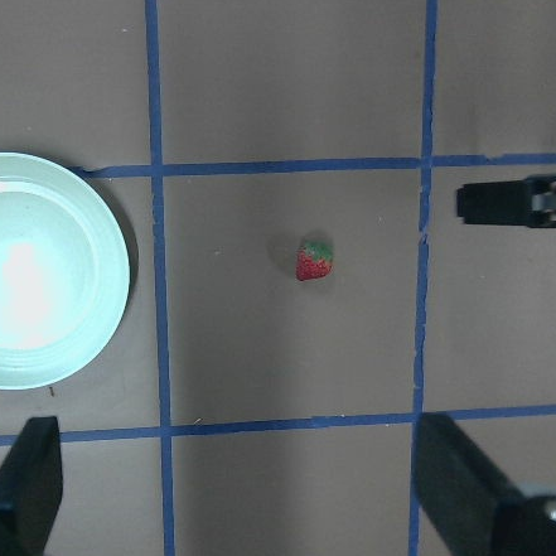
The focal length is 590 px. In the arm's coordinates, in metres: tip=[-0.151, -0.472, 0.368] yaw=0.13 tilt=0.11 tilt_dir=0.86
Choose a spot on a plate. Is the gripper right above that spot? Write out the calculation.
Plate: at (9, 272)
Going straight down, the gripper lands at: (181, 274)
Offset right in the image ≈ -0.147 m
Offset up in the image ≈ 0.006 m
Image right, in the arm's axes = (cos(yaw), sin(yaw)) = (cos(0.13), sin(0.13)) = (0.992, 0.130)
Image up, in the arm's axes = (-sin(yaw), cos(yaw)) = (-0.130, 0.992)
Move = offset right × image right + offset up × image up = -0.147 × (0.992, 0.130) + 0.006 × (-0.130, 0.992) = (-0.147, -0.013) m
Target = tip + move = (-0.151, -0.472) + (-0.147, -0.013) = (-0.298, -0.485) m
Length of the move = √((-0.147)² + (-0.013)²) = 0.148 m
Lined up (within 0.02 m)? 0.148 ≥ 0.02, so no
